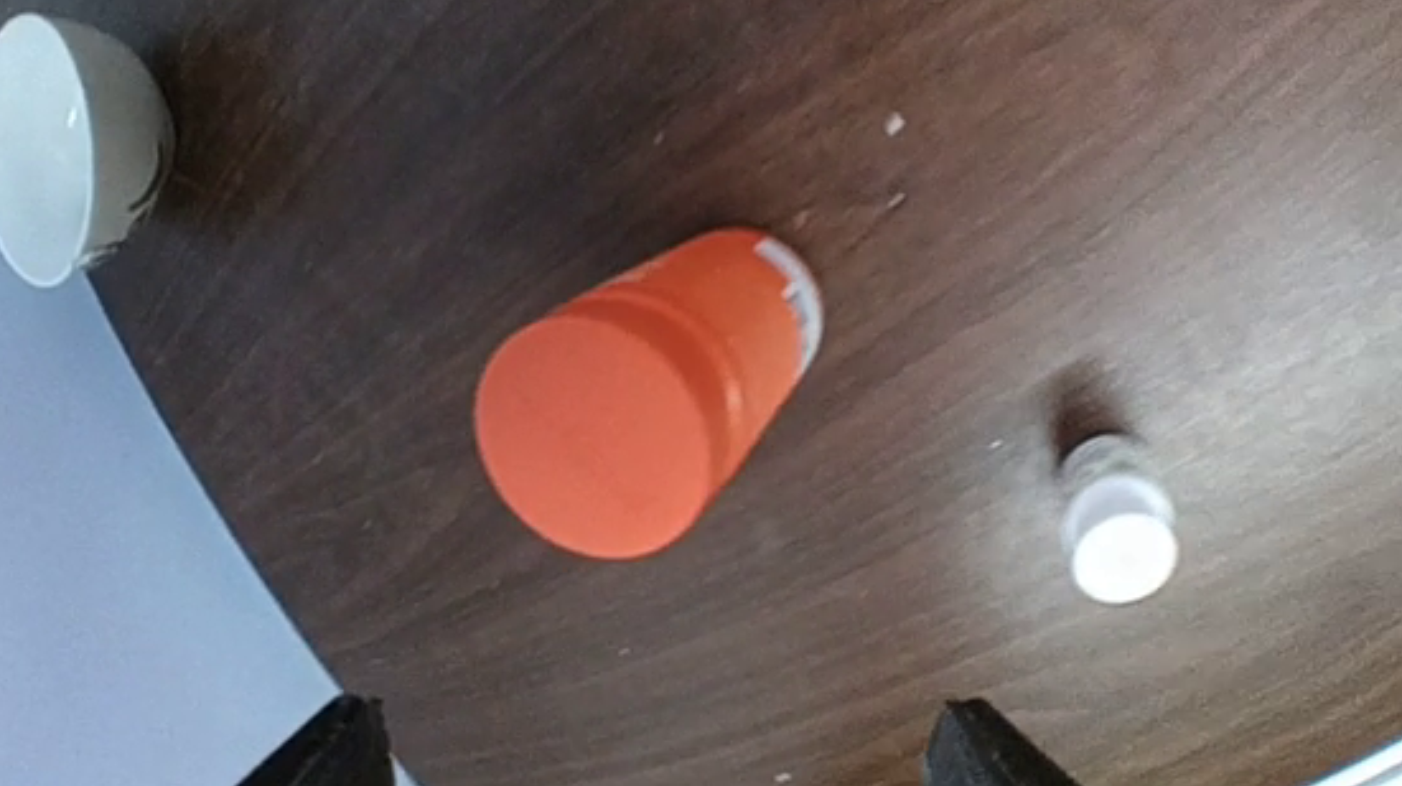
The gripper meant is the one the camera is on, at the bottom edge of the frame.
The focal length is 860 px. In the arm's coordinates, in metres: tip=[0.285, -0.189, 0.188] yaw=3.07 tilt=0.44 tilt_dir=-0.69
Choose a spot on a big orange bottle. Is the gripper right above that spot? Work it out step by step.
Big orange bottle: at (619, 410)
Where the gripper would land: (869, 389)
Offset right in the image ≈ -0.035 m
Offset up in the image ≈ 0.021 m (as if seen from straight overhead; perspective puts the point's pixel below the landing spot)
Image right, in the arm's axes = (cos(yaw), sin(yaw)) = (cos(3.07), sin(3.07)) = (-0.997, 0.072)
Image up, in the arm's axes = (-sin(yaw), cos(yaw)) = (-0.072, -0.997)
Move = offset right · image right + offset up · image up = -0.035 · (-0.997, 0.072) + 0.021 · (-0.072, -0.997) = (0.033, -0.023) m
Target = tip + move = (0.285, -0.189) + (0.033, -0.023) = (0.318, -0.212) m
Distance to move = √(0.033² + (-0.023)²) = 0.040 m
Lined up (within 0.02 m)? 0.040 ≥ 0.02, so no
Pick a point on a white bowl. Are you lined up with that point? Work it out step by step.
White bowl: at (54, 143)
Where the gripper would land: (869, 389)
Offset right in the image ≈ -0.357 m
Offset up in the image ≈ 0.087 m
Image right, in the arm's axes = (cos(yaw), sin(yaw)) = (cos(3.07), sin(3.07)) = (-0.997, 0.072)
Image up, in the arm's axes = (-sin(yaw), cos(yaw)) = (-0.072, -0.997)
Move = offset right · image right + offset up · image up = -0.357 · (-0.997, 0.072) + 0.087 · (-0.072, -0.997) = (0.350, -0.112) m
Target = tip + move = (0.285, -0.189) + (0.350, -0.112) = (0.635, -0.301) m
Distance to move = √(0.350² + (-0.112)²) = 0.367 m
Lined up (within 0.02 m)? 0.367 ≥ 0.02, so no
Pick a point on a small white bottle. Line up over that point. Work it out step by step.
Small white bottle: at (1118, 522)
Where the gripper would land: (869, 389)
Offset right in the image ≈ 0.072 m
Offset up in the image ≈ -0.016 m
Image right, in the arm's axes = (cos(yaw), sin(yaw)) = (cos(3.07), sin(3.07)) = (-0.997, 0.072)
Image up, in the arm's axes = (-sin(yaw), cos(yaw)) = (-0.072, -0.997)
Move = offset right · image right + offset up · image up = 0.072 · (-0.997, 0.072) + (-0.016) · (-0.072, -0.997) = (-0.071, 0.021) m
Target = tip + move = (0.285, -0.189) + (-0.071, 0.021) = (0.214, -0.168) m
Distance to move = √((-0.071)² + 0.021²) = 0.074 m
Lined up to begin with (within 0.02 m)? 0.074 ≥ 0.02, so no
